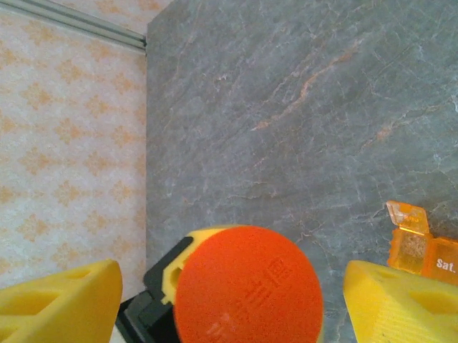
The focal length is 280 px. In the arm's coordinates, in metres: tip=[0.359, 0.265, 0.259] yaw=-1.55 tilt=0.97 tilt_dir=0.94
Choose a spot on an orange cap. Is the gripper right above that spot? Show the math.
Orange cap: at (247, 289)
Spot straight below the gripper: (240, 272)
Offset right in the picture ≈ 0.003 m
Offset up in the picture ≈ -0.006 m
Picture right, in the arm's axes = (cos(yaw), sin(yaw)) = (cos(-1.55), sin(-1.55)) = (0.021, -1.000)
Picture up, in the arm's axes = (-sin(yaw), cos(yaw)) = (1.000, 0.021)
Move = offset right × picture right + offset up × picture up = 0.003 × (0.021, -1.000) + (-0.006) × (1.000, 0.021) = (-0.006, -0.003) m
Target = tip + move = (0.359, 0.265) + (-0.006, -0.003) = (0.353, 0.262) m
Distance to move = √((-0.006)² + (-0.003)²) = 0.007 m
Lined up (within 0.02 m)? 0.007 < 0.02, so yes
